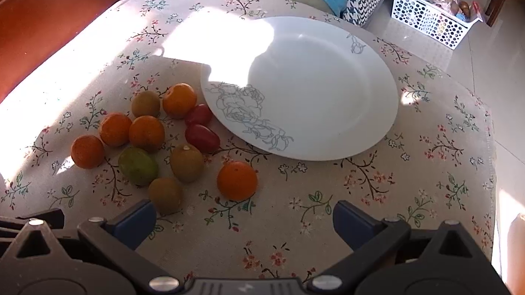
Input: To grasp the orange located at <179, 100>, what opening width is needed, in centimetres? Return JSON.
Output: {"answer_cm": 3.3}
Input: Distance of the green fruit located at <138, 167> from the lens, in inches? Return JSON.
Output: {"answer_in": 7.9}
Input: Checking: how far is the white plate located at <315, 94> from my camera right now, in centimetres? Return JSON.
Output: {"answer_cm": 26.8}
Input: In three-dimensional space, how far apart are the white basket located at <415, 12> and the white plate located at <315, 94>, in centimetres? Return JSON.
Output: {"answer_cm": 106.5}
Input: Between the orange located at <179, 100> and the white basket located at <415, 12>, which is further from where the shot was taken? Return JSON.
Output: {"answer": "white basket"}
